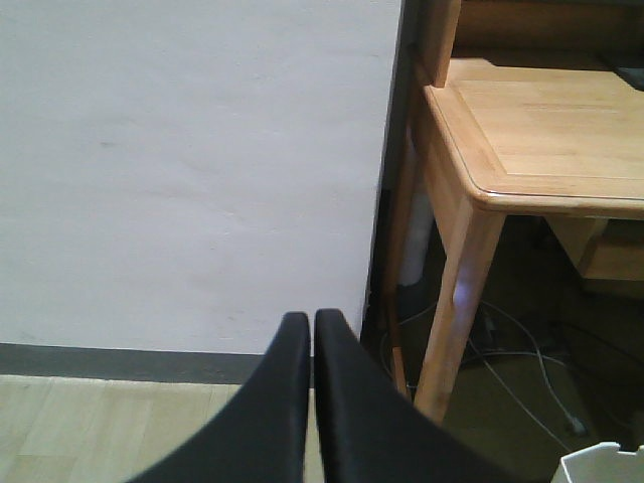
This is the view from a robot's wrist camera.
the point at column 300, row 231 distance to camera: 0.922 meters
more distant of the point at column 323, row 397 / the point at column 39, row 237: the point at column 39, row 237
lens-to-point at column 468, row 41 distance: 0.930 meters
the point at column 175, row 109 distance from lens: 0.787 meters
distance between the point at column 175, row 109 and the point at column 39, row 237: 0.400 meters
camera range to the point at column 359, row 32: 0.712 meters
